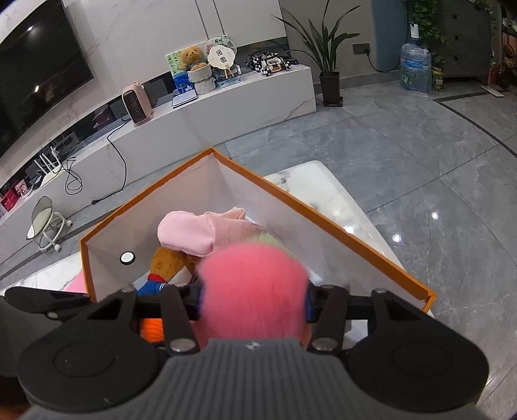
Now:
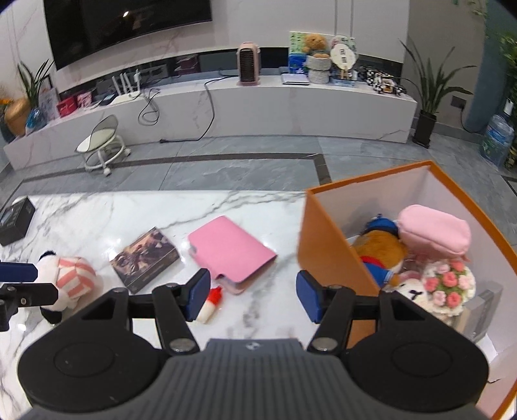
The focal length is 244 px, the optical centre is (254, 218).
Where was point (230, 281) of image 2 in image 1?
hidden
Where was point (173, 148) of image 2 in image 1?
[104, 205]
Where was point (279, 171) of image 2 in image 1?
hidden
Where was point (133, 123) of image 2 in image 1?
[64, 196]
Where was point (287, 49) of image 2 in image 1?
[169, 73]
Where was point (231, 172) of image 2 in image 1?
hidden
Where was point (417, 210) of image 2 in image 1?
[167, 219]
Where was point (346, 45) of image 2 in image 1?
[221, 45]
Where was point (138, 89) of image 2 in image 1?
[58, 163]
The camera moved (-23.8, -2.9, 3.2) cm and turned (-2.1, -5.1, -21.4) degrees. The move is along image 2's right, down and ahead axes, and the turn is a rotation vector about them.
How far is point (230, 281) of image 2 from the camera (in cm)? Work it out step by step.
Match in image 1: hidden, so can't triangulate
Estimated depth ≈ 28.1 cm
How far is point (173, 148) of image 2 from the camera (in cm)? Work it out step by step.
Match in image 1: (104, 205)
Lens distortion: too large to triangulate
Estimated depth ≈ 132.0 cm
